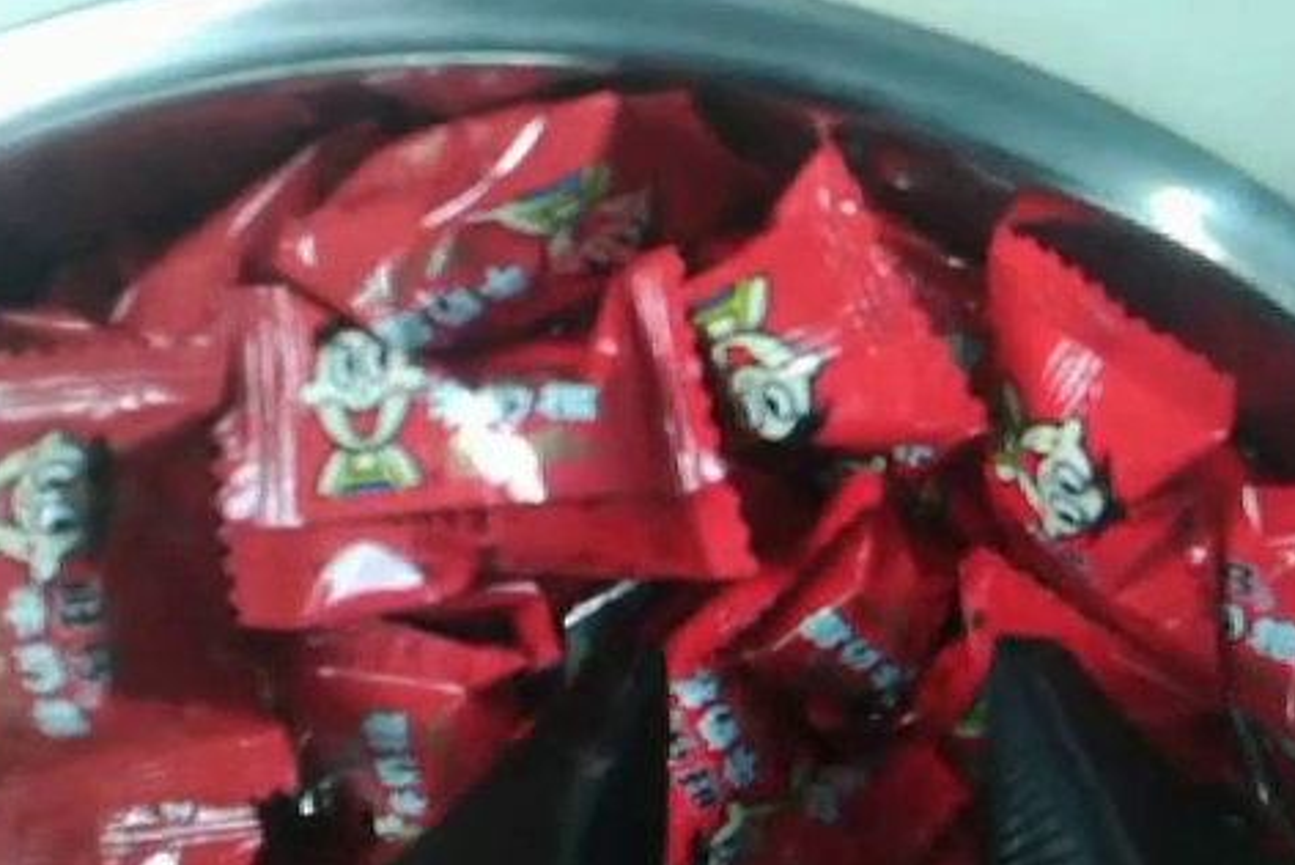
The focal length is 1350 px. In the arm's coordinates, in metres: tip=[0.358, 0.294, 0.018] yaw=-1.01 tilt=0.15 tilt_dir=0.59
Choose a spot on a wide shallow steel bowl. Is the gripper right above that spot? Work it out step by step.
Wide shallow steel bowl: at (113, 113)
Spot straight below the gripper: (832, 664)
Error right in the picture ≈ -0.058 m
Error up in the picture ≈ 0.053 m
Picture right, in the arm's axes = (cos(yaw), sin(yaw)) = (cos(-1.01), sin(-1.01)) = (0.532, -0.847)
Picture up, in the arm's axes = (-sin(yaw), cos(yaw)) = (0.847, 0.532)
Move = error right × picture right + error up × picture up = -0.058 × (0.532, -0.847) + 0.053 × (0.847, 0.532) = (0.014, 0.077) m
Goal = tip + move = (0.358, 0.294) + (0.014, 0.077) = (0.372, 0.371) m
Length of the move = √(0.014² + 0.077²) = 0.078 m
Lined up (within 0.02 m)? 0.078 ≥ 0.02, so no
